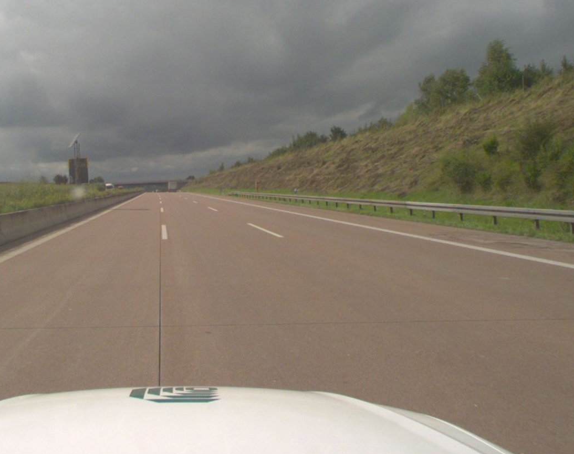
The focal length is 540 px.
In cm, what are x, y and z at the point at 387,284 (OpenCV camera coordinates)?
(136, 82, 857)

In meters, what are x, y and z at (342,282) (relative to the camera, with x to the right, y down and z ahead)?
(0.73, 0.82, 8.74)

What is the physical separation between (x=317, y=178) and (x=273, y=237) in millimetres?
45088

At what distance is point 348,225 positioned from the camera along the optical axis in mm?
20659

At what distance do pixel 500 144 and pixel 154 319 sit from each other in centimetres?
3068

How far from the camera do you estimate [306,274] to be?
942cm

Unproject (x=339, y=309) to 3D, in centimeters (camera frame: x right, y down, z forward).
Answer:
(54, 96, 691)

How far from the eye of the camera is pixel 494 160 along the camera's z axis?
30.6 m

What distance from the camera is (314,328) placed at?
19.7 feet

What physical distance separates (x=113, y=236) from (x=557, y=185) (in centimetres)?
1666

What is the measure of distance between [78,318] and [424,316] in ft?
12.9

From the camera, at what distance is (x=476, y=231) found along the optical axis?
59.4ft

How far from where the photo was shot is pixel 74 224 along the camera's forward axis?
21.1 m

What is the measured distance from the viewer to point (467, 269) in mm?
10332

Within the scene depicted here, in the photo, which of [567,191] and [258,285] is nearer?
[258,285]

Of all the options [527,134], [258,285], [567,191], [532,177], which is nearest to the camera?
[258,285]

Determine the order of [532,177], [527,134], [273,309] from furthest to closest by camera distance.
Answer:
[527,134]
[532,177]
[273,309]

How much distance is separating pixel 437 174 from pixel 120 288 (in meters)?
30.0

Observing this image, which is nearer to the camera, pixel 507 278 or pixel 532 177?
pixel 507 278

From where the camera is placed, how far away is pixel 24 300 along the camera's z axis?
21.9 ft

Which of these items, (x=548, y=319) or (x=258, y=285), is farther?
(x=258, y=285)

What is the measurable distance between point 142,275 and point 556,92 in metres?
33.1

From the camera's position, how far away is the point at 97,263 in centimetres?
1030
